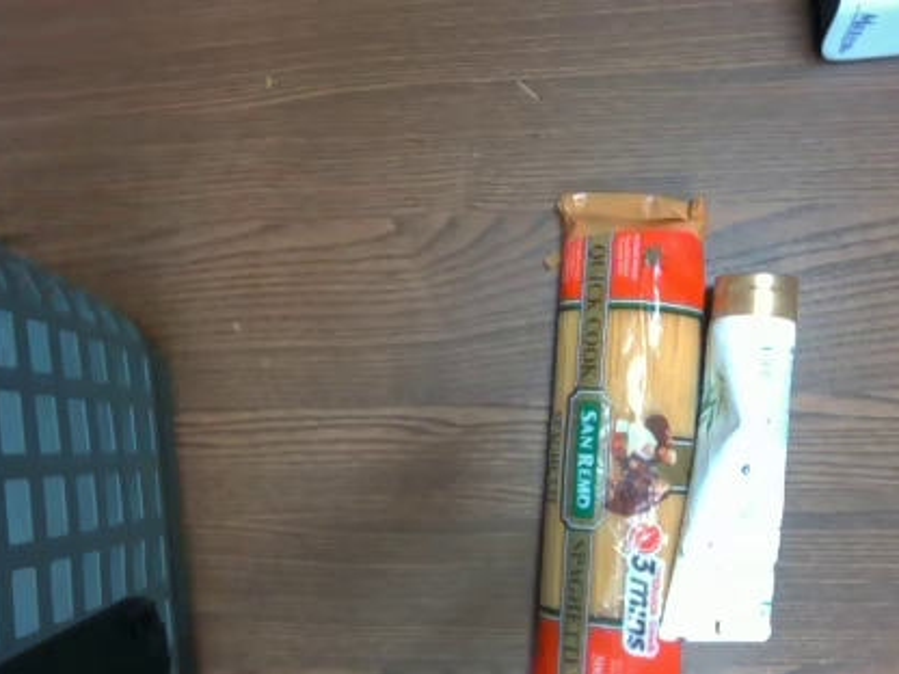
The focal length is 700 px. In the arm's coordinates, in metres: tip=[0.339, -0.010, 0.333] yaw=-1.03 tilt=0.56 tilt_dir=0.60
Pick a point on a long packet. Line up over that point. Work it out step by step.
Long packet: pixel (623, 420)
Where the gripper would land: (542, 502)
Error right in the picture ~ 0.047 m
Error up in the picture ~ 0.049 m
Picture right, in the arm's axes = (cos(yaw), sin(yaw)) = (cos(-1.03), sin(-1.03)) = (0.515, -0.857)
Picture up, in the arm's axes = (-sin(yaw), cos(yaw)) = (0.857, 0.515)
Move = error right * picture right + error up * picture up = 0.047 * (0.515, -0.857) + 0.049 * (0.857, 0.515) = (0.066, -0.015) m
Target = tip + move = (0.339, -0.010) + (0.066, -0.015) = (0.405, -0.025) m
Distance to move = sqrt(0.066**2 + (-0.015)**2) = 0.068 m
Already lined up (within 0.02 m)? 0.068 >= 0.02, so no
